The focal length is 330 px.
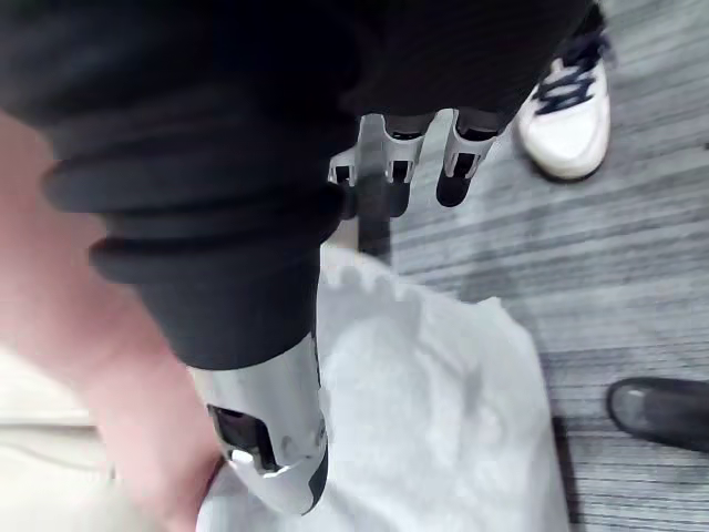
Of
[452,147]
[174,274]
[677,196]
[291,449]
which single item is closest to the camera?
[174,274]

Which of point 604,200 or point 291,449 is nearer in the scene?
point 291,449

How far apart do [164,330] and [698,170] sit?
1.973 ft

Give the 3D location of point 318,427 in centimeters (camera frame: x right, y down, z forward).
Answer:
(-0.7, 3.7, 8.4)

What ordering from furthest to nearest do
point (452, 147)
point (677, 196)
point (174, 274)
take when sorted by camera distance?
1. point (677, 196)
2. point (452, 147)
3. point (174, 274)

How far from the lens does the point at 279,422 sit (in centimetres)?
7.4

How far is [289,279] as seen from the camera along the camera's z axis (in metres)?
0.062

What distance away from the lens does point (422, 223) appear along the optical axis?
55.9 cm

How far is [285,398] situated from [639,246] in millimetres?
513

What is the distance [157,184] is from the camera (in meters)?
0.047

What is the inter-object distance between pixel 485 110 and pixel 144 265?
0.076 metres

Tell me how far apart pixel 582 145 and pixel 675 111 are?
14.0 centimetres

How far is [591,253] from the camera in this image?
1.426 ft

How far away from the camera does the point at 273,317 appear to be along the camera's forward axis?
6.3 centimetres

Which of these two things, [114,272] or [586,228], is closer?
[114,272]

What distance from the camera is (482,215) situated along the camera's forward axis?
0.516 m

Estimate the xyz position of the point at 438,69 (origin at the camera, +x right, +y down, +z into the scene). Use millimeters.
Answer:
(17, -39, 62)

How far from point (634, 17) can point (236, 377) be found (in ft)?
2.462

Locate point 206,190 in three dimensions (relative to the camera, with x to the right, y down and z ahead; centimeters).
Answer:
(-2.0, -1.3, 4.8)

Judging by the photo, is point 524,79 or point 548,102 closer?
point 524,79

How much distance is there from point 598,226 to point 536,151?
131 millimetres

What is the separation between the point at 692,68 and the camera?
17.14 inches

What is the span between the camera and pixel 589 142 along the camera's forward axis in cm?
42.9
